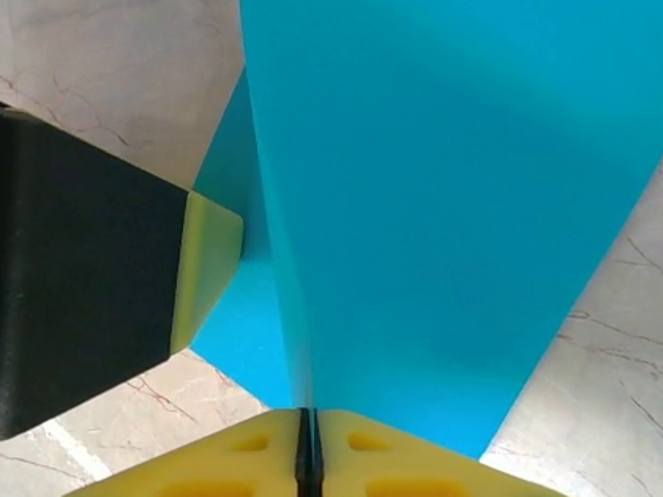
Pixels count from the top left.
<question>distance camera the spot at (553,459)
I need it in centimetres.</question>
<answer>14.0 cm</answer>
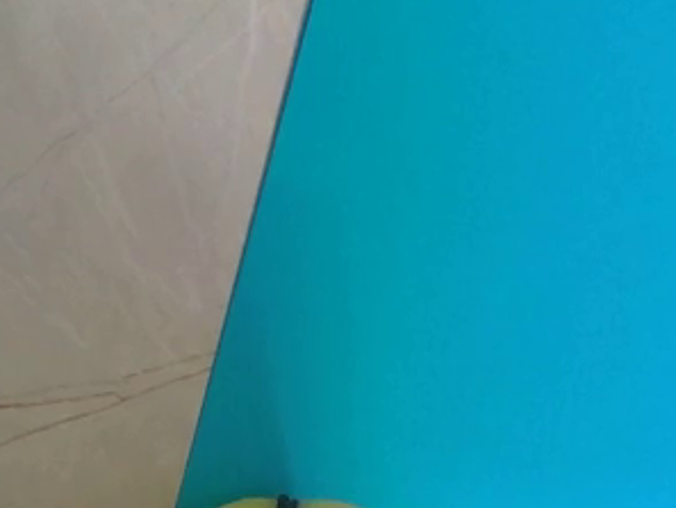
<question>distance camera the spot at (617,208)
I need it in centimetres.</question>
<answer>11.1 cm</answer>
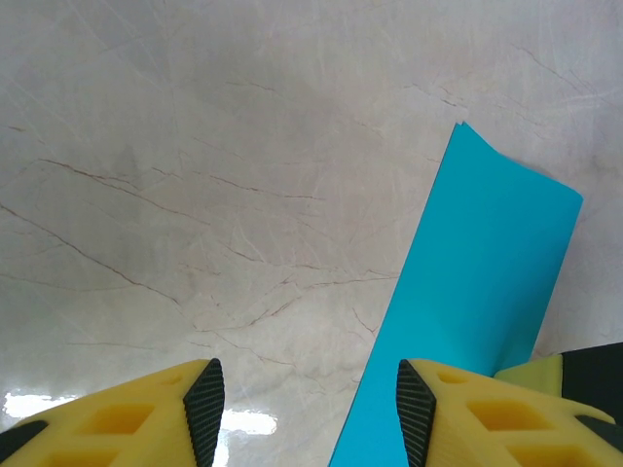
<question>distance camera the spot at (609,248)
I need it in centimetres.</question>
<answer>26.2 cm</answer>
